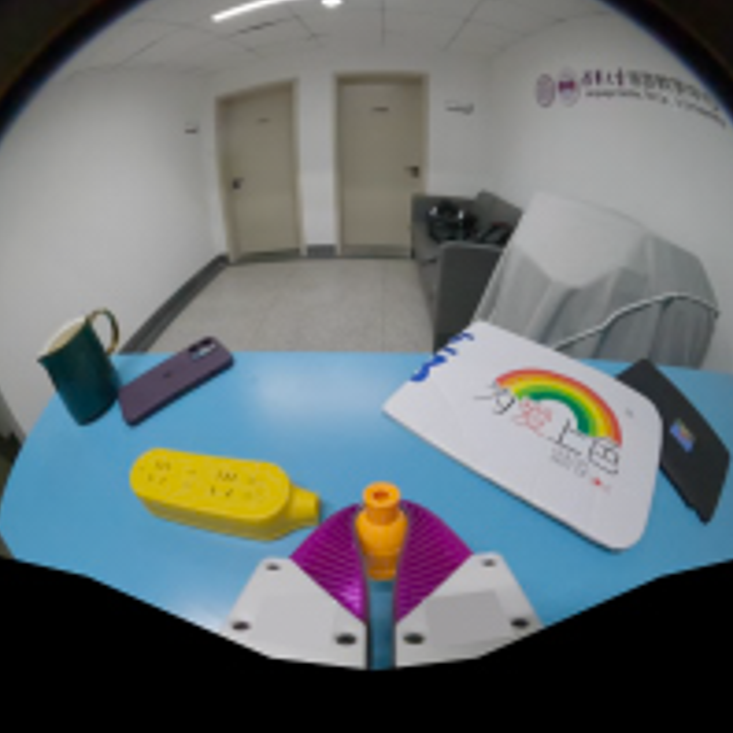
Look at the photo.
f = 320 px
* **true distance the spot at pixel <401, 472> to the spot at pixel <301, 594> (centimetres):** 20
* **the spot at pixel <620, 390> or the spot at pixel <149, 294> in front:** spot at pixel <620, 390>
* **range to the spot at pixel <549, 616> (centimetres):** 15
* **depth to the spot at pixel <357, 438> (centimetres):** 30
